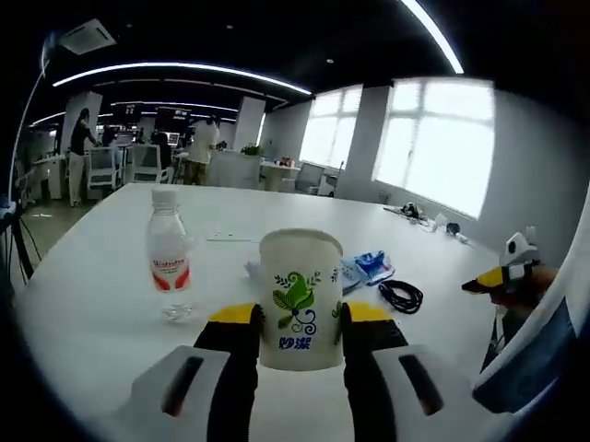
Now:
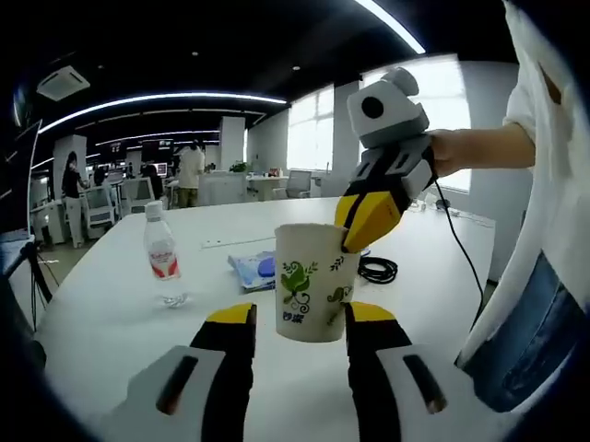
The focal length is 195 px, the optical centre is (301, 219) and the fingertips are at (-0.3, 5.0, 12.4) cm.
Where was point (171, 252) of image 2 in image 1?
[183, 260]
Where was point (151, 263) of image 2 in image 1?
[153, 271]
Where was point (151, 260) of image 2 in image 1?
[154, 267]
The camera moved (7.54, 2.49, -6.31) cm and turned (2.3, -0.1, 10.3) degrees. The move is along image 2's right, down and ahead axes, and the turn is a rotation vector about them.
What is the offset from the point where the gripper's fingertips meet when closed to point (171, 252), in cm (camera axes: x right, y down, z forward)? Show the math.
In image 1: (183, 260)
Lens distortion: large, but it mostly cancels out here
Corrected for the turn = (183, 260) rotated by (-2.3, 0.1, -10.3) degrees = (192, 289)
Shift in y = 289 - 252 = 37 px
Pixels from centre = 289 - 219 = 70 px
Depth = (focal length * move down - pixels from centre * move ahead) / shift = (195 * 2.49 - 70 * (-6.31)) / 37 = (485.55 - (-441.7)) / 37 = 927.25 / 37 = 25.1 cm
Right of the camera ≈ -20.1 cm
Down from the camera ≈ 5.2 cm
Offset = (right, down, depth) - fingertips = (-20.1, 5.2, 25.1) - (-0.3, 5.0, 12.4) = (-19.8, 0.2, 12.7) cm
Between the fingers? no
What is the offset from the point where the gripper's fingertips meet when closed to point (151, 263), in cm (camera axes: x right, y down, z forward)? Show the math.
In image 1: (153, 271)
Lens distortion: too large to triangulate
Depth ≈ 22.5 cm
Right of the camera ≈ -22.7 cm
Down from the camera ≈ 6.8 cm
Offset = (right, down, depth) - fingertips = (-22.7, 6.8, 22.5) - (-0.3, 5.0, 12.4) = (-22.4, 1.8, 10.1) cm
Between the fingers? no
